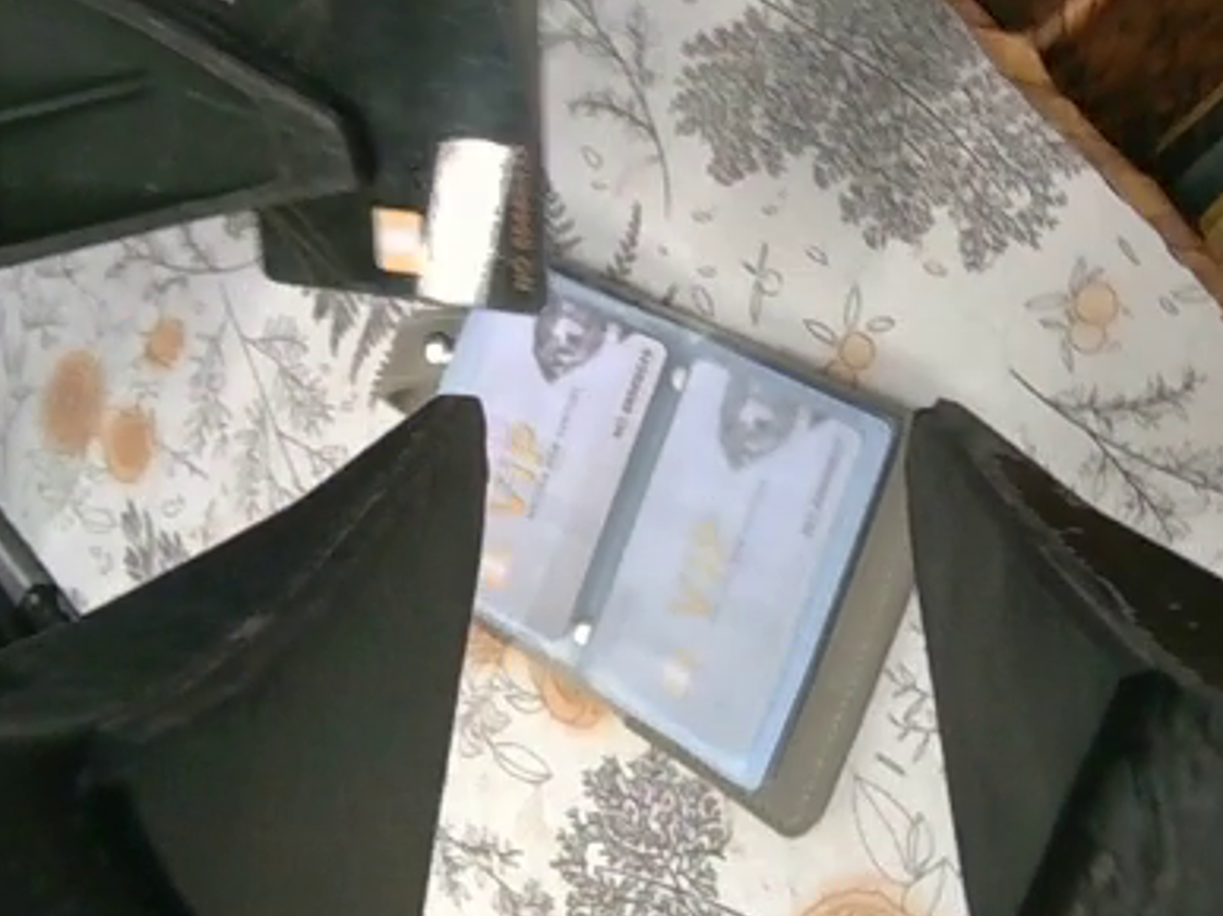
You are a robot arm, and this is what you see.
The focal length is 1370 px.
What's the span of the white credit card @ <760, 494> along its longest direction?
Somewhere around 9.4 centimetres.
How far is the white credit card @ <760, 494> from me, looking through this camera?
It's roughly 33.8 centimetres from the lens.
